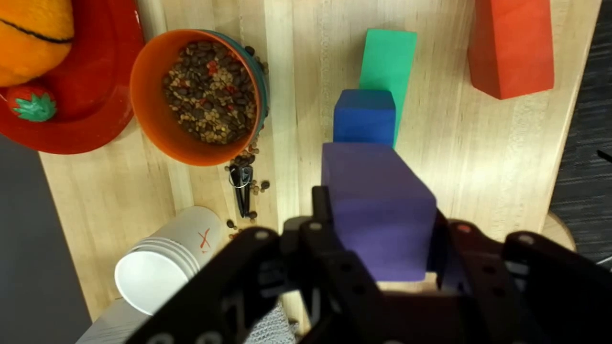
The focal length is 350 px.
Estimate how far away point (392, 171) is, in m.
0.16
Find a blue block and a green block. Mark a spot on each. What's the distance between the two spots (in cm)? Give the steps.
Blue block: at (364, 111), depth ≈ 20.5 cm
Green block: at (389, 44), depth ≈ 25.8 cm
Offset across the image ≈ 6.4 cm
Depth offset = 25.8 − 20.5 = 5.3 cm
Distance = √(offset across the image² + depth offset²) = √(6.4² + 5.3²) = 8.3 cm
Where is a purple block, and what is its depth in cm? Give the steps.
Pixel: (383, 201)
Edges: (332, 211), (435, 213)
Size in the image = √((435 − 332)² + (213 − 211)²) = 103 px
Actual size ≈ 3.9 cm
Distance = focal length × actual size ÷ size in the image = 350 × 3.9 ÷ 103 = 13.3 cm
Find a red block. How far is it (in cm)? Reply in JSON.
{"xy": [510, 59], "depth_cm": 25.0}
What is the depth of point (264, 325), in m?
0.45
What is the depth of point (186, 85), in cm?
33.8
